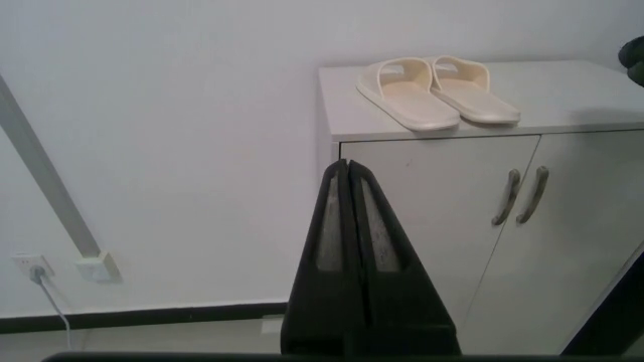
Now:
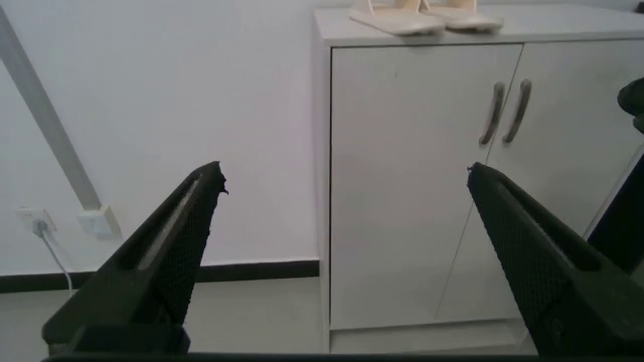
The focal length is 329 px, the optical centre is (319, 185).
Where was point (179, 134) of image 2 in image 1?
[180, 185]
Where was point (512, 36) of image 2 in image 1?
[529, 129]
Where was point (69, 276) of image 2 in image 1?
[66, 317]
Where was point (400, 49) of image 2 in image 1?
[414, 142]
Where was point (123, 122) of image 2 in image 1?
[122, 174]
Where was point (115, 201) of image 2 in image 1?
[114, 247]
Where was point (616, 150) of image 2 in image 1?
[633, 226]
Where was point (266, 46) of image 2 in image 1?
[269, 102]
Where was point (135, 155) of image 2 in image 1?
[135, 205]
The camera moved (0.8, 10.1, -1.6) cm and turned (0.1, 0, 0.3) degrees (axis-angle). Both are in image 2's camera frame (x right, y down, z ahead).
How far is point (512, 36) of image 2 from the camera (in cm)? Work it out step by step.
In image 1: (529, 129)
Lens distortion: small
With the camera's turn undone = (529, 129) rotated by (-0.1, 0, -0.3) degrees = (529, 128)
Parallax in y = 128 − 36 = 92 px
Pixels from centre = 128 − 185 = -57 px
Depth = (focal length × move down − pixels from centre × move ahead) / parallax = (329 × 10.1 − (-57) × (-1.6)) / 92 = (3322.9 − 91.2) / 92 = 3231.7 / 92 = 35.1 cm
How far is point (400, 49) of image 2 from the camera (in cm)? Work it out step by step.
In image 1: (414, 142)
Lens distortion: small
With the camera's turn undone = (414, 142) rotated by (-0.1, 0, -0.3) degrees = (414, 142)
Parallax in y = 142 − 49 = 93 px
Pixels from centre = 142 − 185 = -43 px
Depth = (focal length × move down − pixels from centre × move ahead) / parallax = (329 × 10.1 − (-43) × (-1.6)) / 93 = (3322.9 − 68.8) / 93 = 3254.1 / 93 = 35.0 cm
